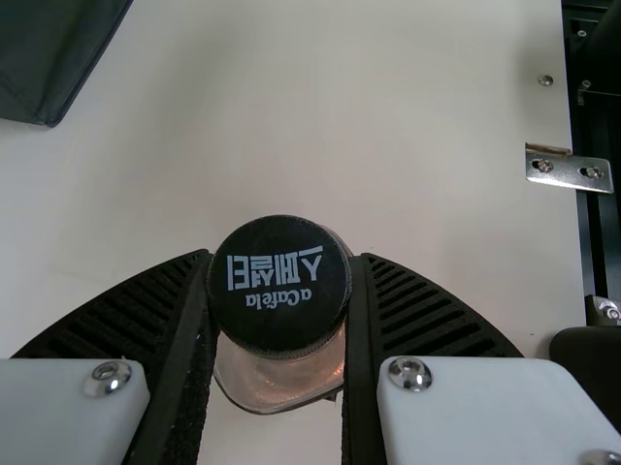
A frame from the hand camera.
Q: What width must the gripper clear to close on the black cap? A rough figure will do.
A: 4 cm
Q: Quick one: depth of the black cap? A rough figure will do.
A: 10 cm
